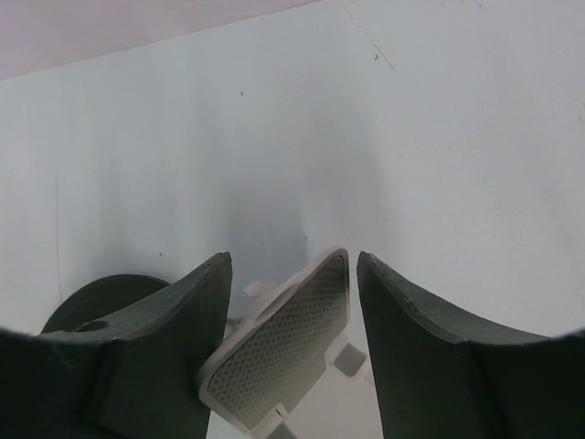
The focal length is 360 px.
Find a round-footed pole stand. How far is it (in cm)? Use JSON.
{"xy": [104, 296], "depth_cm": 21.7}
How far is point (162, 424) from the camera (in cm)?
7.9
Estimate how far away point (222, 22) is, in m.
0.272
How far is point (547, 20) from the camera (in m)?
0.254
